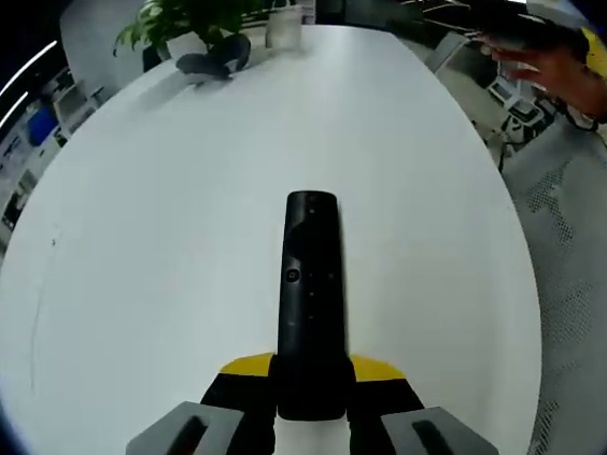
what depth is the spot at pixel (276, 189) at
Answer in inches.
Around 7.6 in.
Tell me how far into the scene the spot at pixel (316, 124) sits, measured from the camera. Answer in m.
Around 0.245 m.
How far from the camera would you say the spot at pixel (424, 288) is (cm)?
Around 13.9 cm.
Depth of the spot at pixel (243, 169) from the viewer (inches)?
Around 8.2 in.
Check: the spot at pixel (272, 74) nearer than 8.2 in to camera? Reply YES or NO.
NO.
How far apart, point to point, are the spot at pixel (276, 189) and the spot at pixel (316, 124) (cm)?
Around 11.0 cm.
